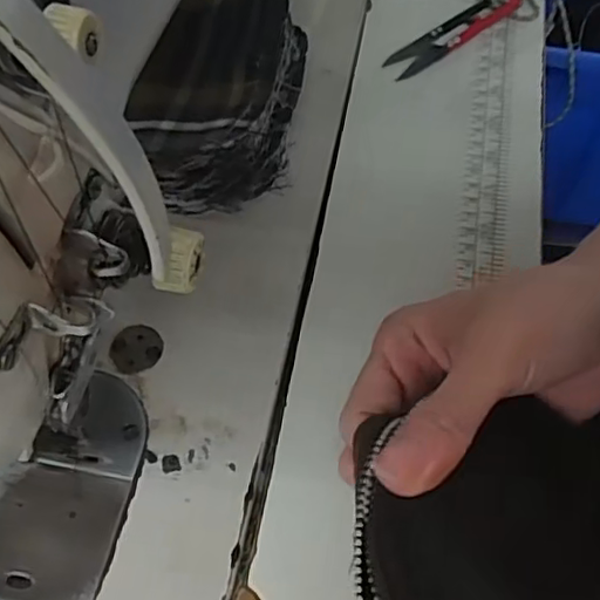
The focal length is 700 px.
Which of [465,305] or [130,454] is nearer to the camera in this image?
[465,305]

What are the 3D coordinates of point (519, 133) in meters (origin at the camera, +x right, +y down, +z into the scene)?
(0.127, -0.097, 0.396)

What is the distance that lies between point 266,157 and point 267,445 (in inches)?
5.84

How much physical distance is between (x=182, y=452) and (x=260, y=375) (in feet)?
0.159

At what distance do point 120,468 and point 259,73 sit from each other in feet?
0.624

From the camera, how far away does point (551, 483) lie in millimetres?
349

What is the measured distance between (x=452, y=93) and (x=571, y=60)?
0.126m

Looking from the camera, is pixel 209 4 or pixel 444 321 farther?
pixel 209 4

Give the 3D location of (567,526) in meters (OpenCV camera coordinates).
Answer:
(0.127, 0.106, 0.340)

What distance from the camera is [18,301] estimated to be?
0.562ft

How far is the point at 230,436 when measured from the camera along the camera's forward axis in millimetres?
318

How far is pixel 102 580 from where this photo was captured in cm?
29.3

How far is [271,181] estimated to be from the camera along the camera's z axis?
37.3 cm

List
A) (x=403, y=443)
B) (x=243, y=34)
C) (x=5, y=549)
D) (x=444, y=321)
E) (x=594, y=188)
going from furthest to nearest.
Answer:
(x=594, y=188) > (x=243, y=34) > (x=5, y=549) > (x=444, y=321) > (x=403, y=443)

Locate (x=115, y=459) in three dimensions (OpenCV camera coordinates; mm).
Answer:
(-80, 68, 314)

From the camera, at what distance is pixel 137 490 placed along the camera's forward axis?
1.009ft

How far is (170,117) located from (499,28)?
22.6 centimetres

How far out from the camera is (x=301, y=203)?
372 millimetres

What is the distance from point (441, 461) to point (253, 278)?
16.8 centimetres

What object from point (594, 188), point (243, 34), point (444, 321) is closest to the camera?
point (444, 321)

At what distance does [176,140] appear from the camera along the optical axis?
32.1 centimetres

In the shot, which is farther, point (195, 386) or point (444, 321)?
point (195, 386)

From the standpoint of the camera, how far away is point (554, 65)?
48.3cm
